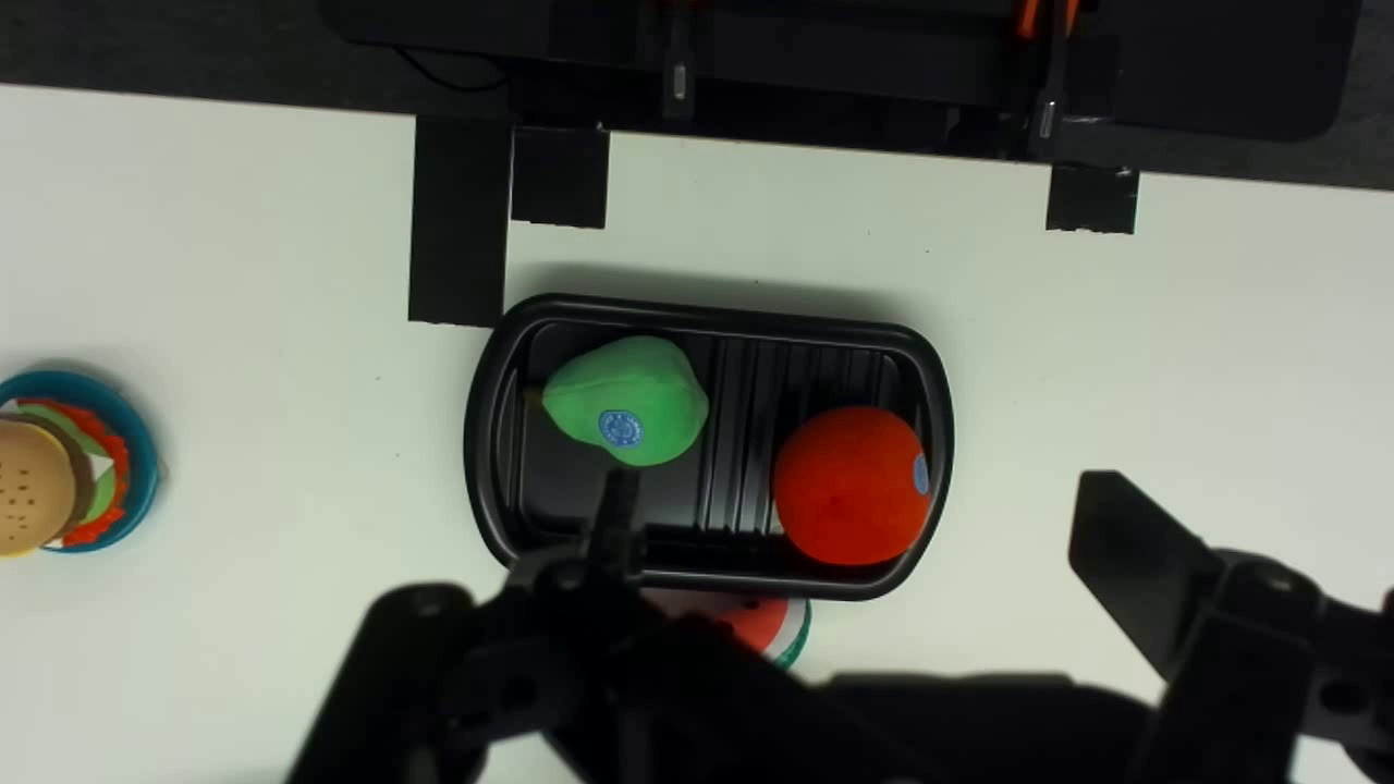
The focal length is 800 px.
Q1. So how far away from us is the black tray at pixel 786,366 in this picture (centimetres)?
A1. 43.9

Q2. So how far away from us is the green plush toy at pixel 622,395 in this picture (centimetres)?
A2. 38.2

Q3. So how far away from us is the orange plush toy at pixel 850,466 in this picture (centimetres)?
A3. 37.9

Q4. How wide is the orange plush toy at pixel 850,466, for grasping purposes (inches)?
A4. 2.9

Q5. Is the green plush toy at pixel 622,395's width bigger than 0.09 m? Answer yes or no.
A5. No

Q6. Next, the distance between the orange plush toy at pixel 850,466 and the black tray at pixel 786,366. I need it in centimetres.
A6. 8.2

